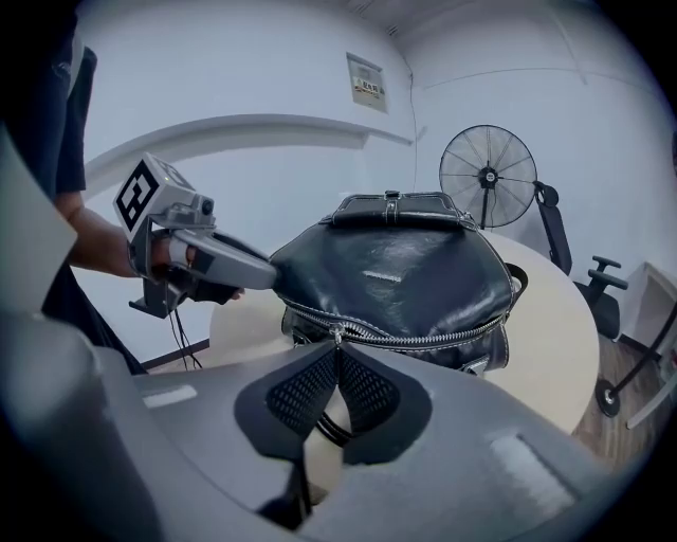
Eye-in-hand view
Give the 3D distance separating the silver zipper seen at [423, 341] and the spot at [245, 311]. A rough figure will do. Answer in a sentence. distance from the silver zipper seen at [423, 341] to the spot at [245, 311] is roughly 269 mm
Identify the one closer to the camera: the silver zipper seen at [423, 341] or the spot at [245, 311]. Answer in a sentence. Between the silver zipper seen at [423, 341] and the spot at [245, 311], the lens is nearest to the silver zipper seen at [423, 341].
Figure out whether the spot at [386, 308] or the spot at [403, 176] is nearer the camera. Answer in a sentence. Looking at the spot at [403, 176] and the spot at [386, 308], what sits nearer the lens is the spot at [386, 308].
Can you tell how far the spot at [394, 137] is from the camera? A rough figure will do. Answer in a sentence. Relative to the camera, the spot at [394, 137] sits at a depth of 1210 mm.
